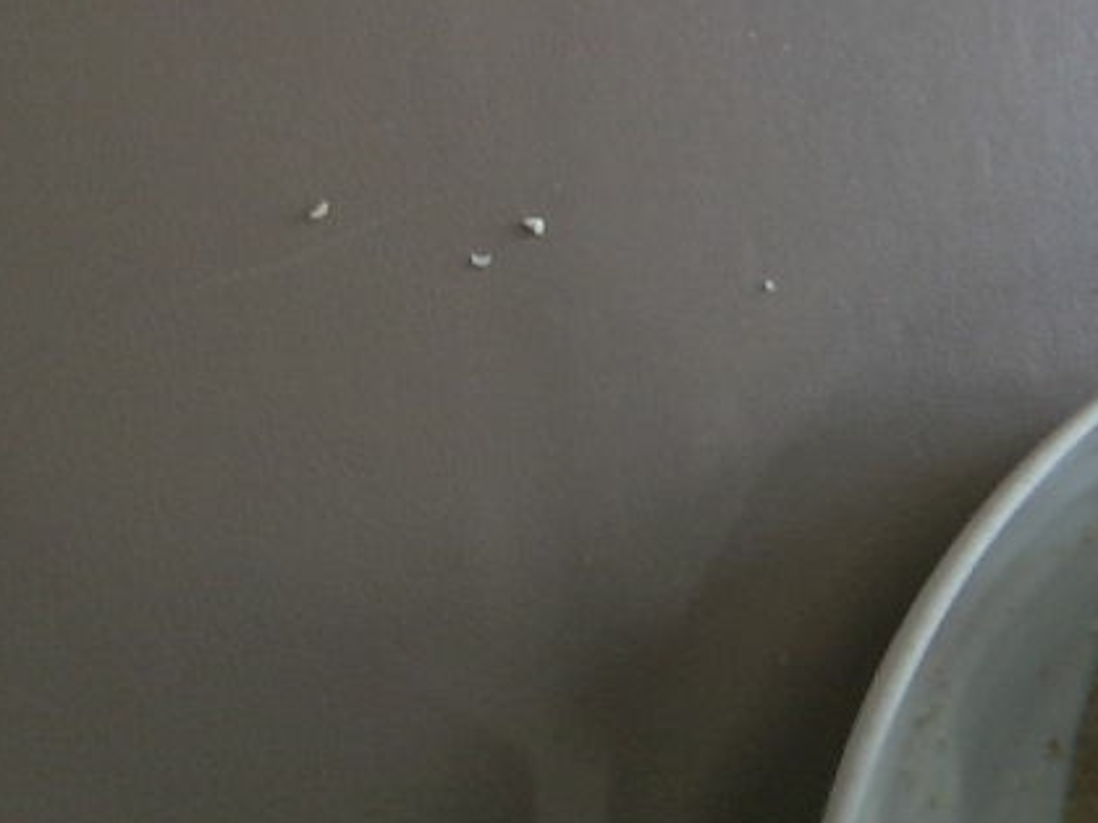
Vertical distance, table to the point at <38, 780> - 0.0 cm
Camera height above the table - 16.3 cm
